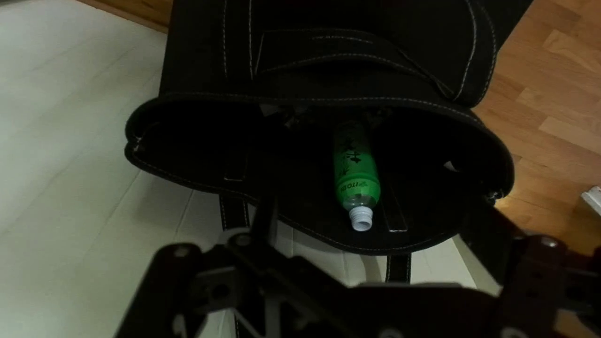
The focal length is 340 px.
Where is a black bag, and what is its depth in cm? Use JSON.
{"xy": [362, 54], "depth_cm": 39.8}
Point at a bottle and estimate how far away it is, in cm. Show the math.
Pixel: (355, 170)
Opposite edges: (334, 180), (377, 172)
Span in the image = √((377 − 334)² + (180 − 172)²) = 44 px
True span ≈ 6.3 cm
Distance from the camera = focal length × true span / span in the image = 340 × 6.3 / 44 = 48.7 cm
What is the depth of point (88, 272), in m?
0.372
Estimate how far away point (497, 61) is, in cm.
109.2
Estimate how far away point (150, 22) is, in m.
1.023
